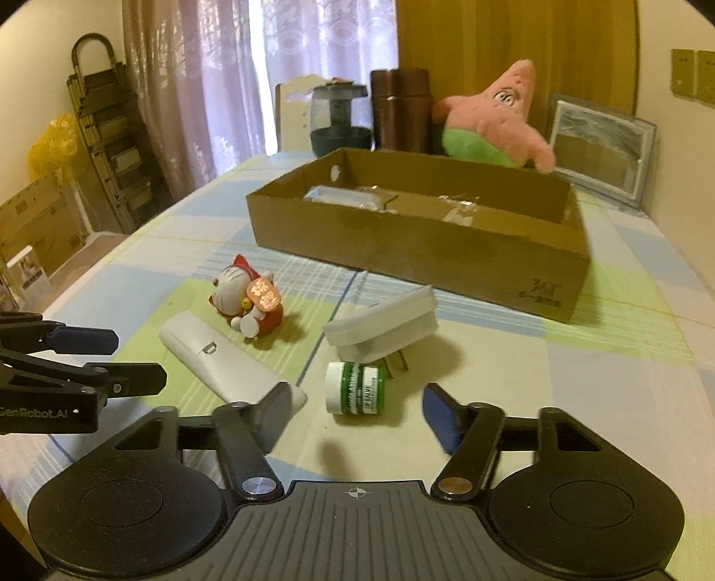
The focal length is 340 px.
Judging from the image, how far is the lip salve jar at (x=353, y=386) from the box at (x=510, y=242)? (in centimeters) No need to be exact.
15 centimeters
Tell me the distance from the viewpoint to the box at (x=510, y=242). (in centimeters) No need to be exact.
23 centimeters
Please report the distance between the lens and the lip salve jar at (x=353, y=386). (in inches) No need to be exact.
7 inches
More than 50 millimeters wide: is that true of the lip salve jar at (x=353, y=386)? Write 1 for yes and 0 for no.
0
